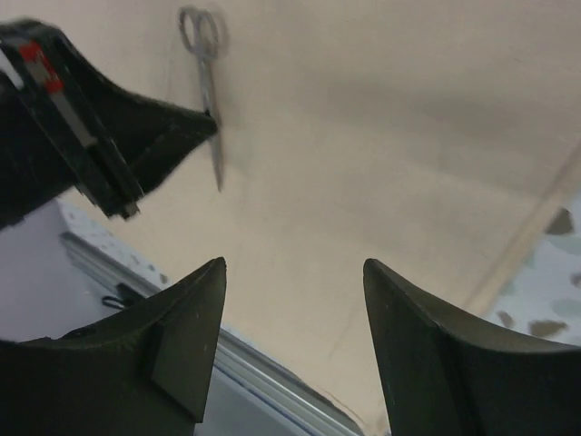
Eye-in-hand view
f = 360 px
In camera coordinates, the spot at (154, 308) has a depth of 9.1 centimeters.
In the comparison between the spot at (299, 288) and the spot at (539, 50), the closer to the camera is the spot at (539, 50).
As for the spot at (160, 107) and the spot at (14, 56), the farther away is the spot at (160, 107).
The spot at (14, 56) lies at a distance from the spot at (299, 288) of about 23.9 centimeters.
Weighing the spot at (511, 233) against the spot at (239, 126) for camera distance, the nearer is the spot at (511, 233).
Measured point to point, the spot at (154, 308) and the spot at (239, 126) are 19.3 centimeters apart.
